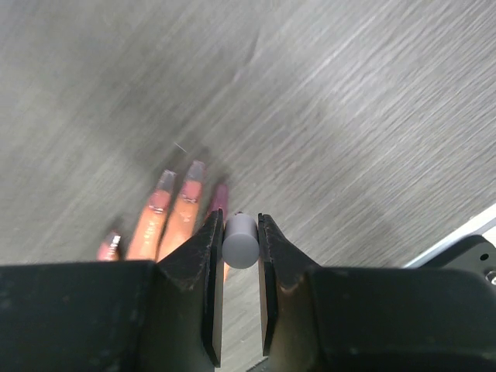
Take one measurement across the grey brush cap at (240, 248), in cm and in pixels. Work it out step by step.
Actual size ≈ 2.4 cm
Edges: (238, 268), (246, 214)
Size in the image = √((246 − 238)² + (268 − 214)²) = 55 px
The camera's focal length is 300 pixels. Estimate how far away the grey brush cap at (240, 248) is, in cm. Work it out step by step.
Distance = focal length × actual size / size in the image = 300 × 2.4 / 55 = 13.1 cm
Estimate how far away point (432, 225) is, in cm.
21.2
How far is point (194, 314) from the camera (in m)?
0.057
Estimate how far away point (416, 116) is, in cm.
17.9
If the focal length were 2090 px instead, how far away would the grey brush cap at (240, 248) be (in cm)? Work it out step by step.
Distance = focal length × actual size / size in the image = 2090 × 2.4 / 55 = 91.2 cm
